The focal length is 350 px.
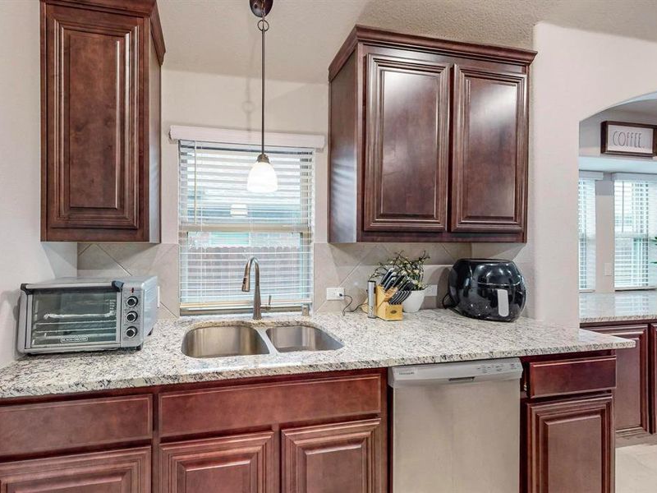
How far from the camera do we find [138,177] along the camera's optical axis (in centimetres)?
152

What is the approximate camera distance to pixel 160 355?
139 centimetres

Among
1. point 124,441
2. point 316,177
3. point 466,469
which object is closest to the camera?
point 124,441

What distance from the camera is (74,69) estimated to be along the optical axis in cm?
143

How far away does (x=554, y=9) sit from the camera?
1899 mm

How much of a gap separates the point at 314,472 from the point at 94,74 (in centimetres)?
187

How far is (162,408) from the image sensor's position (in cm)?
119

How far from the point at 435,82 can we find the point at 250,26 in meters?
1.01

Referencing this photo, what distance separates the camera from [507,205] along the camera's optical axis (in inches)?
78.7

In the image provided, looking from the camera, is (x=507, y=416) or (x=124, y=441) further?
(x=507, y=416)

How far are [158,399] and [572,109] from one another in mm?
2554

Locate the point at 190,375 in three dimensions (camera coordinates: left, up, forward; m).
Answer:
(0.49, -0.45, 1.20)

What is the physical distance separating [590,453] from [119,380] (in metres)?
2.03

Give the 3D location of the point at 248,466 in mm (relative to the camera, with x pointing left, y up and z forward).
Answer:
(297, -810, 1265)

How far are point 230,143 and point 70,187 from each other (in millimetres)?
896

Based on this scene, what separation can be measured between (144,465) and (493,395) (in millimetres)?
1390

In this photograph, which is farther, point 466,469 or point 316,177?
point 316,177

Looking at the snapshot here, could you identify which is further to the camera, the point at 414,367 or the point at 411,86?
the point at 411,86

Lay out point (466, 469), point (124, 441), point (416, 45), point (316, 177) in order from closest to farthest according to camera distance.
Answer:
point (124, 441) → point (466, 469) → point (416, 45) → point (316, 177)

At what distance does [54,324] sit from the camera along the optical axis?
1.33 m

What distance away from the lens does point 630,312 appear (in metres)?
2.60

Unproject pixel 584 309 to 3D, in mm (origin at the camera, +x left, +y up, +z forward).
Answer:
(-1939, -477, 2703)

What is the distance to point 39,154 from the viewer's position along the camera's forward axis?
1.39 m
